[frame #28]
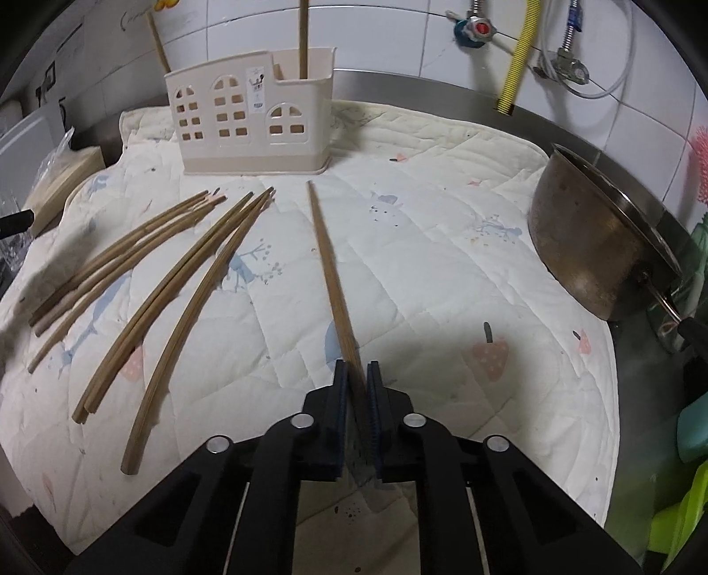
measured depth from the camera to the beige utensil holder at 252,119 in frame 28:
8.6 in
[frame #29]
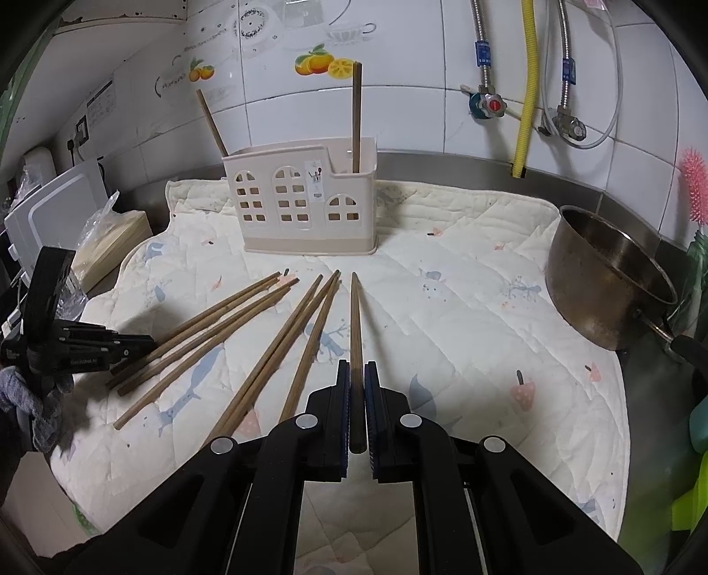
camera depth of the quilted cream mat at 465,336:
9.1 in
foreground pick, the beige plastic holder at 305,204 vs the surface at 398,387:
The surface at 398,387
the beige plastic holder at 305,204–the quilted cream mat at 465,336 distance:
9.1 in
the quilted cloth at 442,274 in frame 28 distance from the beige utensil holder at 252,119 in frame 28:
9.4 in
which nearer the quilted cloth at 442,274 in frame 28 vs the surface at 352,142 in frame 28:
The quilted cloth at 442,274 in frame 28
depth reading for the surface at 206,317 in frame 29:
10.3 in
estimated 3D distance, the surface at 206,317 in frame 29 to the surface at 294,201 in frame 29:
6.7 in
